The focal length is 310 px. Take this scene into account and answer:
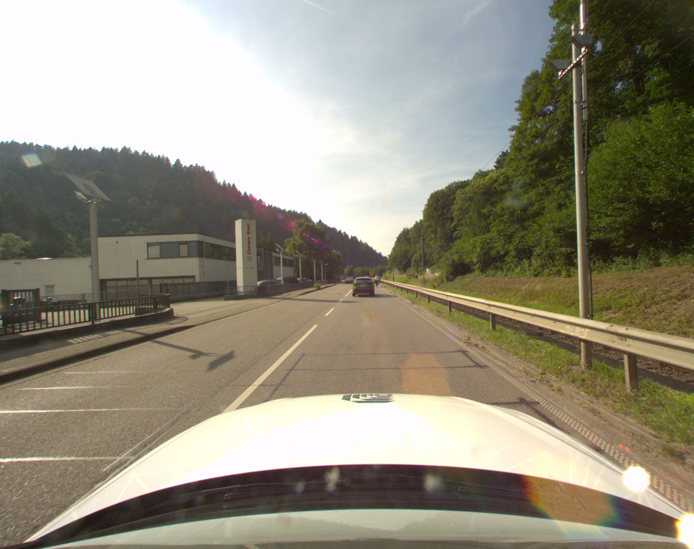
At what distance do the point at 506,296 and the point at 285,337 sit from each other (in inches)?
839

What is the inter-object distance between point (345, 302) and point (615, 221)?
14.3 metres

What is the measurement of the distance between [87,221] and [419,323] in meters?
11.2

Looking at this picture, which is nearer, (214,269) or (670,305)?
(670,305)

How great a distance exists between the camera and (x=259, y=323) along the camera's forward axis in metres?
10.5

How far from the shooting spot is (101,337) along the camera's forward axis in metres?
8.20

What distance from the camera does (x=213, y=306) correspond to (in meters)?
18.5

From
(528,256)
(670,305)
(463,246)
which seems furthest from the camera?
(463,246)

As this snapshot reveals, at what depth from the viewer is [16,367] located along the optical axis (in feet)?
18.1

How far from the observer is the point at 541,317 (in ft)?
17.1

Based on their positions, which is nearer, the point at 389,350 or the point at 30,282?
the point at 389,350

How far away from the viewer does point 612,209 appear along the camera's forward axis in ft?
46.0

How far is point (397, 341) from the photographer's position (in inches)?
280

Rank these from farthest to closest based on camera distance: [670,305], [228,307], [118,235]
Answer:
[118,235]
[228,307]
[670,305]

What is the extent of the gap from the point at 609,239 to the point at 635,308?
7.68m

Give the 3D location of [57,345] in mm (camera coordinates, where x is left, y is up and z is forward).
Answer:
(6429, -1552, 7261)

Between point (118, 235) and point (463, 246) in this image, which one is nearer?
point (118, 235)

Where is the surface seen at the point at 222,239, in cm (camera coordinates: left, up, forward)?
(1405, 391, 3605)

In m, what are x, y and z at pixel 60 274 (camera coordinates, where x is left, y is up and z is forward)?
(27.51, -0.05, 31.48)

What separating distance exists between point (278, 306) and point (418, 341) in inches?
446

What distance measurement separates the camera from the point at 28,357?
620 centimetres

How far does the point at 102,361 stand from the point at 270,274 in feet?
143

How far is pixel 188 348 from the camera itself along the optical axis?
23.2 feet
